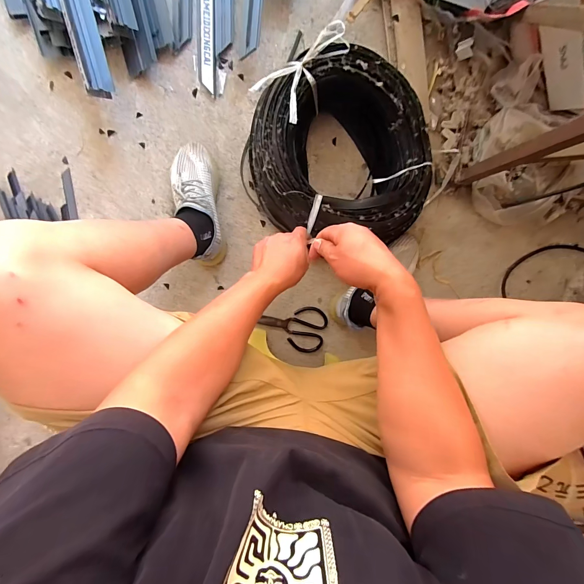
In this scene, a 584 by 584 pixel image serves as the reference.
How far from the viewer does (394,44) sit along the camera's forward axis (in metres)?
0.73

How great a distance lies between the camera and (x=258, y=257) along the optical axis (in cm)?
52.2

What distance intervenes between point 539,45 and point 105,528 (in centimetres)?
104.5

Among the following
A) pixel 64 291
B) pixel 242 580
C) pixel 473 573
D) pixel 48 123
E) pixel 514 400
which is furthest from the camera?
pixel 48 123

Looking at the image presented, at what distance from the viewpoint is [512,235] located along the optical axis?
0.79 m

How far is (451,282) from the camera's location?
829 millimetres

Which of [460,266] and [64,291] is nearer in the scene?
[64,291]

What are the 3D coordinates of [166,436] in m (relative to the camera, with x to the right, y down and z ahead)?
(-0.110, 0.126, 0.265)

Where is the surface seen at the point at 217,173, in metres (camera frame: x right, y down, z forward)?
(-0.185, -0.295, 0.752)

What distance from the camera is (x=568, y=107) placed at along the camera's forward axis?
2.331ft

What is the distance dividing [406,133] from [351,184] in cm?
17.1

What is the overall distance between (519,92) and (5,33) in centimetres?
118.4

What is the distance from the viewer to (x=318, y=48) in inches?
23.58

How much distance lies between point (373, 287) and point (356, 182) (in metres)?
0.47

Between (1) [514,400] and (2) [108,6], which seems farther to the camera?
(2) [108,6]

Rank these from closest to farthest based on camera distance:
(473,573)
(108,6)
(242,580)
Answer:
(242,580)
(473,573)
(108,6)

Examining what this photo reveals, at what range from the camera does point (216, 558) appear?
6.81 inches

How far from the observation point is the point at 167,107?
739mm

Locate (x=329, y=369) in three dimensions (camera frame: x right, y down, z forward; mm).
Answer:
(60, 124, 487)

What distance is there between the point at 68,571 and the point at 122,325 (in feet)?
0.81

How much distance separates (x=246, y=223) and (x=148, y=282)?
36.7cm

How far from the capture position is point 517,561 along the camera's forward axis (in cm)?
23.4

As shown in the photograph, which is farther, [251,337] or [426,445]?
[251,337]
